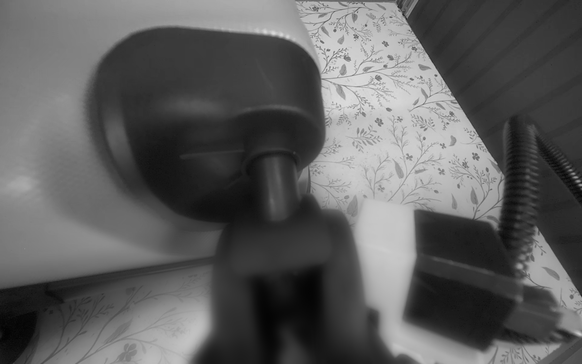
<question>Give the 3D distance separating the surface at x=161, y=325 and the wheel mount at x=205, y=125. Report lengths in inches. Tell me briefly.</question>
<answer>roughly 10.1 inches</answer>
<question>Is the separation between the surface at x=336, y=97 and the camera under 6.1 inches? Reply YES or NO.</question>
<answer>NO</answer>
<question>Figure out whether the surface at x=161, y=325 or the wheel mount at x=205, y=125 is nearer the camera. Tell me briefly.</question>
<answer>Looks like the wheel mount at x=205, y=125.</answer>
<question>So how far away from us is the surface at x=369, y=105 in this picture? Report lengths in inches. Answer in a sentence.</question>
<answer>The camera is 15.2 inches from the surface at x=369, y=105.</answer>
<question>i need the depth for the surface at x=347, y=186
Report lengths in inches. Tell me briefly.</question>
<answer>12.5 inches from the camera.</answer>
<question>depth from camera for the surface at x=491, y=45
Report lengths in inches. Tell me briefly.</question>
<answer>16.5 inches from the camera.</answer>
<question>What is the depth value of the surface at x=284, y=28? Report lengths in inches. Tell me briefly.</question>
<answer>Roughly 2.5 inches.</answer>
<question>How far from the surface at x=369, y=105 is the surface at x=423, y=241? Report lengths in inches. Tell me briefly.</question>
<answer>Just about 14.7 inches.</answer>
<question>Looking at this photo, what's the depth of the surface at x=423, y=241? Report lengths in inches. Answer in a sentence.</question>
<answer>The camera is 2.4 inches from the surface at x=423, y=241.</answer>
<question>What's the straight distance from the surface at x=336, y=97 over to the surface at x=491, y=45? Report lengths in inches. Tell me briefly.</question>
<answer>13.9 inches or so.</answer>
